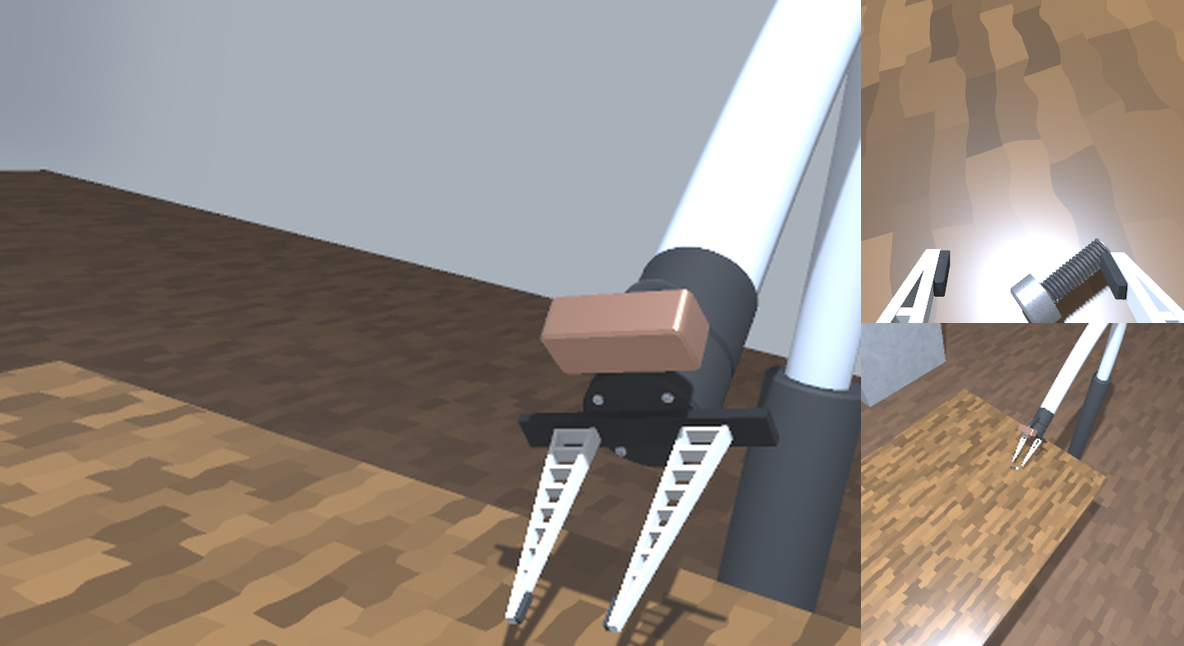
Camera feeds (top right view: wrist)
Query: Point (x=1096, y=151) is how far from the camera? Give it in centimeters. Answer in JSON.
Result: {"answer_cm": 17.1}
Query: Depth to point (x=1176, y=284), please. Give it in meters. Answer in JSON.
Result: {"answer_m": 0.133}
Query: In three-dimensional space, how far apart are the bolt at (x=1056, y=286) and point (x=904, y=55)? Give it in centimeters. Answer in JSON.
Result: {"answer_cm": 17.5}
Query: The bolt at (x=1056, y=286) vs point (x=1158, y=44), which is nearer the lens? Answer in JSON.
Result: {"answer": "bolt at (x=1056, y=286)"}
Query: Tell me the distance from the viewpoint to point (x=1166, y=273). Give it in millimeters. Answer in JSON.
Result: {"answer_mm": 136}
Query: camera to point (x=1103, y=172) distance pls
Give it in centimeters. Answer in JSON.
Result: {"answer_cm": 16.4}
